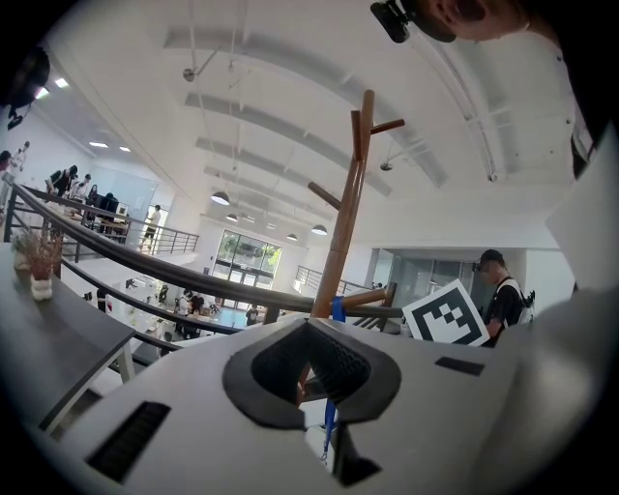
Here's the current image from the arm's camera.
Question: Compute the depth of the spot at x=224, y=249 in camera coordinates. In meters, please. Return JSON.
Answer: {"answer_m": 6.22}

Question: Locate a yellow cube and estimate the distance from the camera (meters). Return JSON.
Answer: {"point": null, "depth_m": null}

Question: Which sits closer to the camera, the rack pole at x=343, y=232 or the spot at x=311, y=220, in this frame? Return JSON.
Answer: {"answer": "rack pole at x=343, y=232"}

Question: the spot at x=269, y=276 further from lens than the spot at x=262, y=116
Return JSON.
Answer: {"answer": true}

